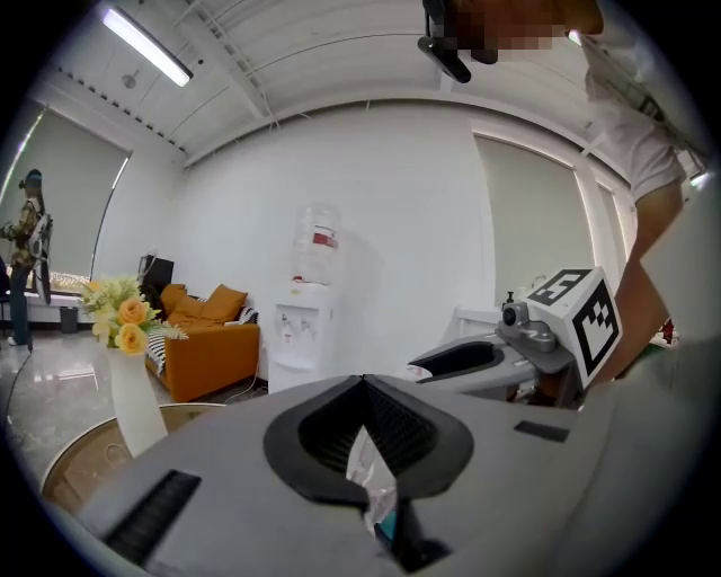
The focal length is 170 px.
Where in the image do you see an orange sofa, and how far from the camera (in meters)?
[208,339], 0.776 meters

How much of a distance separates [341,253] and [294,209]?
588 mm

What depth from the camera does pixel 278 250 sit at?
1.241 meters

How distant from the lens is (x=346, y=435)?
0.081m

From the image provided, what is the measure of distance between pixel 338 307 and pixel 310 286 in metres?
0.280

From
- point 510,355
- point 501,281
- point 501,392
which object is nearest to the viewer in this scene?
point 501,392

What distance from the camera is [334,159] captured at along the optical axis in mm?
1250

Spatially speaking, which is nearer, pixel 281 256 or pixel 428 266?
pixel 428 266

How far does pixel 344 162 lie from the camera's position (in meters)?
1.226

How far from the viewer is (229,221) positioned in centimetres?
141.5

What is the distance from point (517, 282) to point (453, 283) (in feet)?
1.858

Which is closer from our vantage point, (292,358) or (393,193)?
(292,358)

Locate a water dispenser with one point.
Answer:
(305,328)

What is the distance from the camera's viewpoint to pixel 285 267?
3.979ft

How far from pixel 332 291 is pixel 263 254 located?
0.780 m

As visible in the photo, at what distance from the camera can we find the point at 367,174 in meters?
1.173

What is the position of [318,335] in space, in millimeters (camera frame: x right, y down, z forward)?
(-210, 229, 799)

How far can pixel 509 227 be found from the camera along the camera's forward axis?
3.416 ft

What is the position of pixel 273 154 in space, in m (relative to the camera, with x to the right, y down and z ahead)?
(-0.939, -1.423, 1.414)
